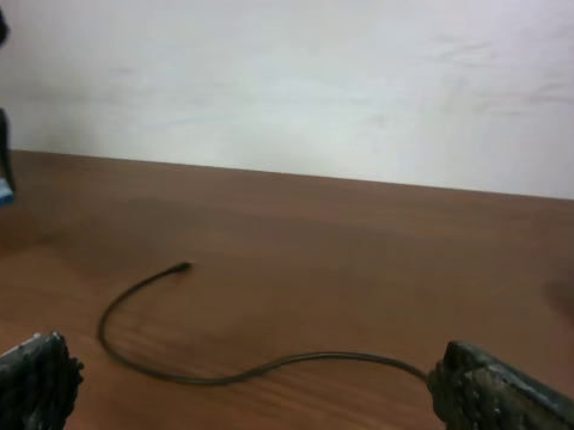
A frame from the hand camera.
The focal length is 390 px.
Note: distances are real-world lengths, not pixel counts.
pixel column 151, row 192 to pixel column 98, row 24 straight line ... 32 centimetres
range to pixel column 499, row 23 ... 49 centimetres
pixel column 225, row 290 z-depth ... 40 centimetres
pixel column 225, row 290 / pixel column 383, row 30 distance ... 40 centimetres
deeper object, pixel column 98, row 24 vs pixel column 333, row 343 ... pixel column 98, row 24
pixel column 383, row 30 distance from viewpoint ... 53 centimetres
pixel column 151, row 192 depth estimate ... 62 centimetres
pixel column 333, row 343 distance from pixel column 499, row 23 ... 44 centimetres
